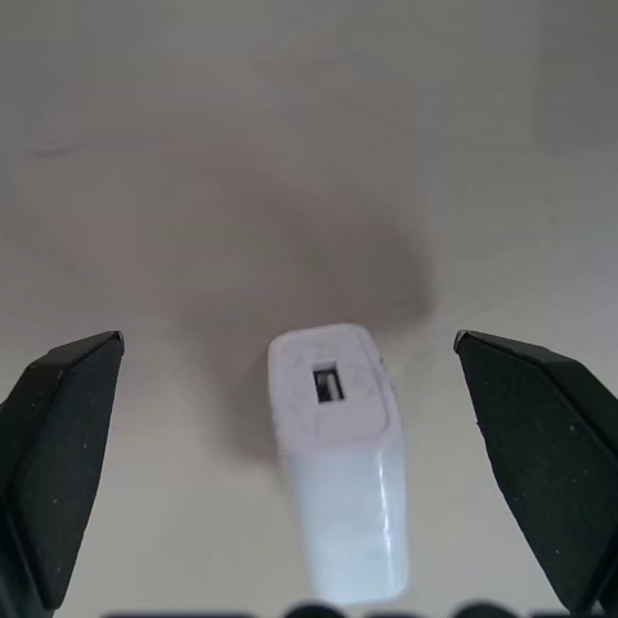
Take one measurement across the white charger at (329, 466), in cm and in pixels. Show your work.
True size ~ 2.1 cm
Endpoints: (285, 476), (403, 452)
Apparent size = sqrt((403 - 285)**2 + (476 - 452)**2) = 120 px
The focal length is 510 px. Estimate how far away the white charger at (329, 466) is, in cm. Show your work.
Depth = focal length * true size / apparent size = 510 * 2.1 / 120 = 8.9 cm
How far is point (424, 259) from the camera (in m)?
0.105
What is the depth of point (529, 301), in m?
0.109
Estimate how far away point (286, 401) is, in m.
0.095
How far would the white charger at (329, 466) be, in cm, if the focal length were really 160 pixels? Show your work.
Depth = focal length * true size / apparent size = 160 * 2.1 / 120 = 2.8 cm
